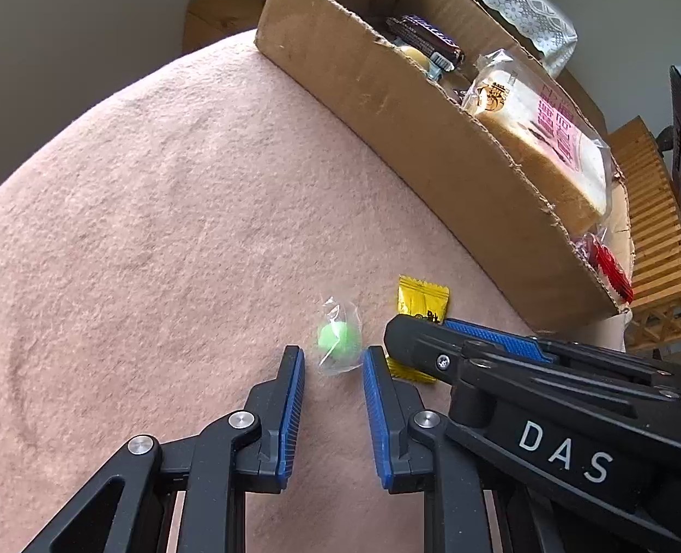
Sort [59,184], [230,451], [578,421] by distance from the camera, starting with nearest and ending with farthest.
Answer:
[578,421]
[230,451]
[59,184]

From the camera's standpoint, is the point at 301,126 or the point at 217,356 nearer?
the point at 217,356

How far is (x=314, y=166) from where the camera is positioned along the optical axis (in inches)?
6.07

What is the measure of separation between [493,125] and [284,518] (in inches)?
8.07

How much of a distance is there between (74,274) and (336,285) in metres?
0.108

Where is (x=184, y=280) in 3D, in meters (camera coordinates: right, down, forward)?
(-0.059, 0.002, 0.116)

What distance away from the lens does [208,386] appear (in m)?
0.110

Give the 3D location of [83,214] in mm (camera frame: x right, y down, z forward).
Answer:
(-103, -25, 104)

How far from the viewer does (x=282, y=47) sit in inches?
5.86

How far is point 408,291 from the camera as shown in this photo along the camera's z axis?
0.488 feet

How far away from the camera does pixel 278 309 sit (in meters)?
0.128

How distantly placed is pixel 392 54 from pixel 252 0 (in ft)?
2.294

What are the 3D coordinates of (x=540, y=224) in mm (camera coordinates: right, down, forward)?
(86, -22, 124)

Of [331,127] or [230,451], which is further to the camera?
[331,127]

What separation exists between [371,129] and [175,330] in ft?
0.424

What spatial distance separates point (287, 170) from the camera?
14.8 centimetres

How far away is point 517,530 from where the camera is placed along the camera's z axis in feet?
0.159

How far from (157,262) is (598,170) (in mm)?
253

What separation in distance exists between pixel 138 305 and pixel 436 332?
0.343 ft

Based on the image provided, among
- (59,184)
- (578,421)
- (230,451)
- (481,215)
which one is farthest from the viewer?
(481,215)

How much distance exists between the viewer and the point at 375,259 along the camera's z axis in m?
0.153

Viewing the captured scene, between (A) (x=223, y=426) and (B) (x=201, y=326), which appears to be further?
(B) (x=201, y=326)

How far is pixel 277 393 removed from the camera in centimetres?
9.1
